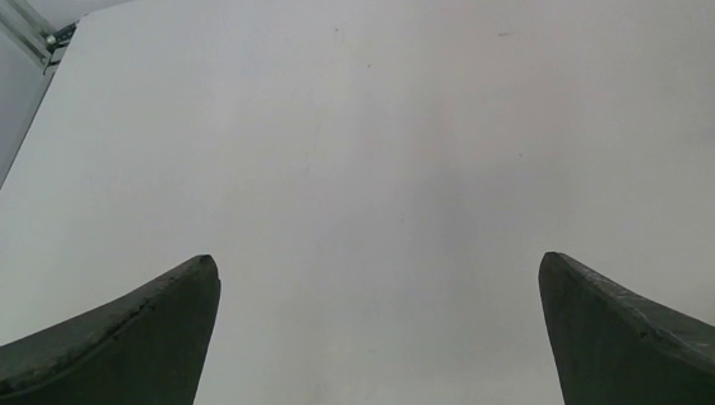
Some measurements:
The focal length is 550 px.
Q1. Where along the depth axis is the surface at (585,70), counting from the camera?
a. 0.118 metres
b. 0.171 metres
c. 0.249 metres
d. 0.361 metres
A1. d. 0.361 metres

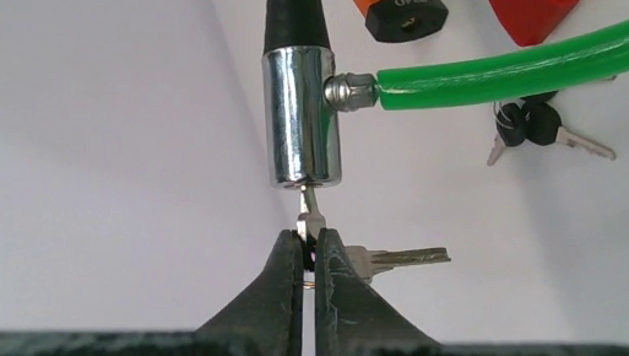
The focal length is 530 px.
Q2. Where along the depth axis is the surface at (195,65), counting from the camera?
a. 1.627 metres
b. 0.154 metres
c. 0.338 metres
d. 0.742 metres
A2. d. 0.742 metres

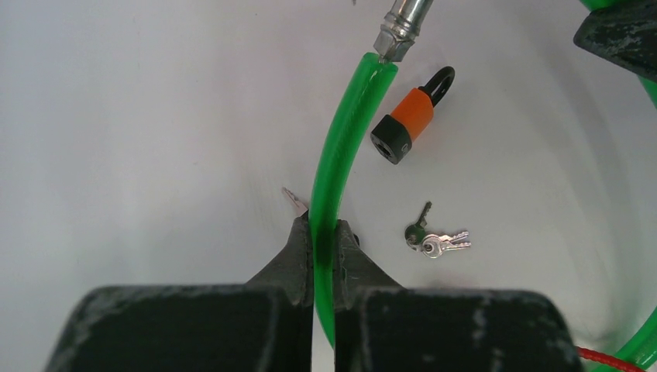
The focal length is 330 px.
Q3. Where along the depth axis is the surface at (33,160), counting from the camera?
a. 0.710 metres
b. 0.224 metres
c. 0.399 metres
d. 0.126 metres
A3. c. 0.399 metres

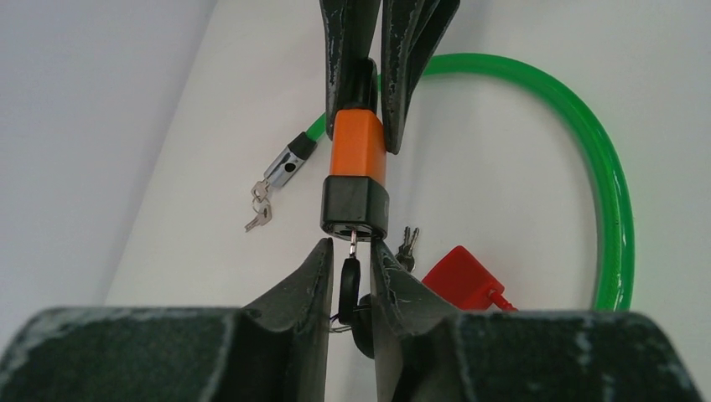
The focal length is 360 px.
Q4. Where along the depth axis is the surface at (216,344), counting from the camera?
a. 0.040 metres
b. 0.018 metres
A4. a. 0.040 metres

